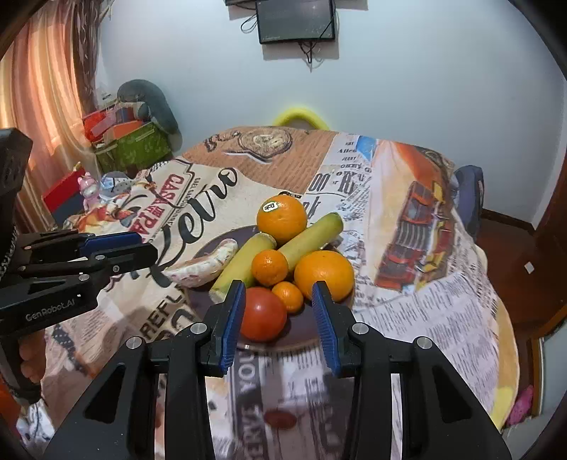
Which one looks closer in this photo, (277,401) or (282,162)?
(277,401)

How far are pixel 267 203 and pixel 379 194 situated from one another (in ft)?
0.664

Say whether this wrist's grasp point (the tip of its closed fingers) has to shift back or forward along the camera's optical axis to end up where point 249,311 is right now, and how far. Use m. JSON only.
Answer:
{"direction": "forward", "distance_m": 0.046}

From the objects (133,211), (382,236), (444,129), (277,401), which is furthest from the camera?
(444,129)

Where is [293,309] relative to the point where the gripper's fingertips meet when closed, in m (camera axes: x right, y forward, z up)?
(0.016, 0.078, -0.037)

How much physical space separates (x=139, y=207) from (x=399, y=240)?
456 millimetres

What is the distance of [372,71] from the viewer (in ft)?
2.698

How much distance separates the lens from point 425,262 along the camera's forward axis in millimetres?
249

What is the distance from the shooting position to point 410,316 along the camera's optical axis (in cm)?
19.8

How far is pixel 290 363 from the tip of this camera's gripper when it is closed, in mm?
103

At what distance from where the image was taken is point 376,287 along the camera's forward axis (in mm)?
235

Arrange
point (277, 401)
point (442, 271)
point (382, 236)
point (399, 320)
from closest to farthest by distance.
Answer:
point (277, 401) → point (399, 320) → point (442, 271) → point (382, 236)

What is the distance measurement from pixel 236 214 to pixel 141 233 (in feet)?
0.576

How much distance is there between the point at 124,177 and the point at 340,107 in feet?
3.594

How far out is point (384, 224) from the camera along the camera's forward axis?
30.5 centimetres

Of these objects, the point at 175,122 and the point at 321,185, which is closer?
the point at 321,185

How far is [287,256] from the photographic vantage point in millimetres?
246

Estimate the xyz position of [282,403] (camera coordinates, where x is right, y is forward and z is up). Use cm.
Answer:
(0.6, 15.6, -15.3)

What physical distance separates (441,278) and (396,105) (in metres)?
1.106

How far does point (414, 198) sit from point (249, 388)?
1.210 feet

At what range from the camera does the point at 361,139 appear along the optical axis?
0.466 m

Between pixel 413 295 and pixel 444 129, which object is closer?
pixel 413 295

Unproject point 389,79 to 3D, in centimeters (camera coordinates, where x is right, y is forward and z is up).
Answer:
(59.1, 81.8, 81.2)

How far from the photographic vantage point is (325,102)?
3.391 ft

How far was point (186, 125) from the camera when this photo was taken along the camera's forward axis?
1.333 m

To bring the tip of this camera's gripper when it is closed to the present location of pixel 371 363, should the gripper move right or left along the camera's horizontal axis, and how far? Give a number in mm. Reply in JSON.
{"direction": "right", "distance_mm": 30}

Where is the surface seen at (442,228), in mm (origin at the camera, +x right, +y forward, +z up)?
(268, 283, 9)
